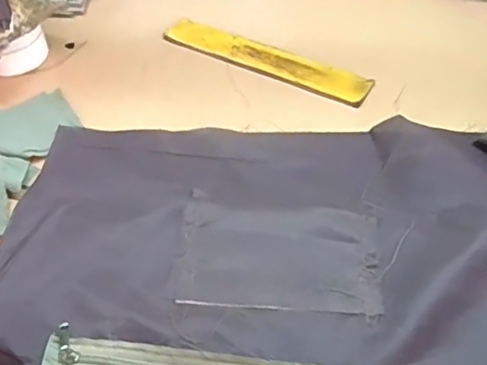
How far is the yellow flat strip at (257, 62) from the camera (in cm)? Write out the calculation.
Opposite edges: (168, 28), (367, 95)
Actual span ≈ 26.1 cm
Span in pixels = √((367 − 168)² + (95 − 28)²) = 210 px
Focal length ≈ 550 px
Distance = focal length × actual span ÷ span in pixels = 550 × 26.1 ÷ 210 = 68.4 cm
